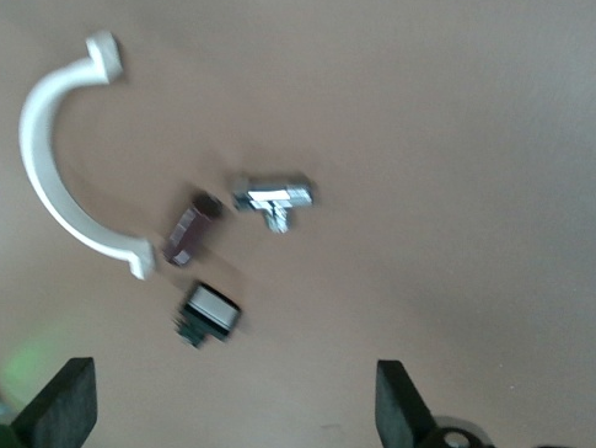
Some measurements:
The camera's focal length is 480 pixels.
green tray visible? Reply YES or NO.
NO

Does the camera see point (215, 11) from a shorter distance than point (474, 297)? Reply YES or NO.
YES

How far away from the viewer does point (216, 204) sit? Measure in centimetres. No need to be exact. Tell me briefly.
The z-distance from the camera to point (216, 204) is 38 centimetres.

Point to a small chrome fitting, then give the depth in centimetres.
(273, 197), 36 centimetres

